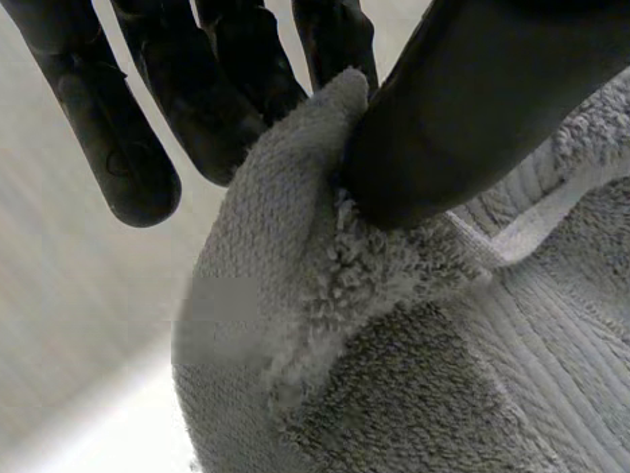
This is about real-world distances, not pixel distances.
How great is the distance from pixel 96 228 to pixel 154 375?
0.17 m

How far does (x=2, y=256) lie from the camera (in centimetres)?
49.4

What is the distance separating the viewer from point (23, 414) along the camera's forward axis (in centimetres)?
51.8

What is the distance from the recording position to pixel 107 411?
55.5cm

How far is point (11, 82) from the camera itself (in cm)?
48.3

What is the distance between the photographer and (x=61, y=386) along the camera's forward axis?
535mm

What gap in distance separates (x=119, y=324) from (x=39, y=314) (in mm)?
79

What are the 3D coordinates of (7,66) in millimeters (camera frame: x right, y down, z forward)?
(-289, -159, 479)

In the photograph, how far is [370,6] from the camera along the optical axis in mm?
698

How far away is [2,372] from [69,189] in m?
0.19

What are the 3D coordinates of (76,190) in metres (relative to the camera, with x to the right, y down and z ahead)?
(-0.241, -0.046, 0.524)

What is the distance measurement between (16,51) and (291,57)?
30.3 cm

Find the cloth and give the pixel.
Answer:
(475, 402)

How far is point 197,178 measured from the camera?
0.59 m

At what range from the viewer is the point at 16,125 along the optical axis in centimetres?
48.9
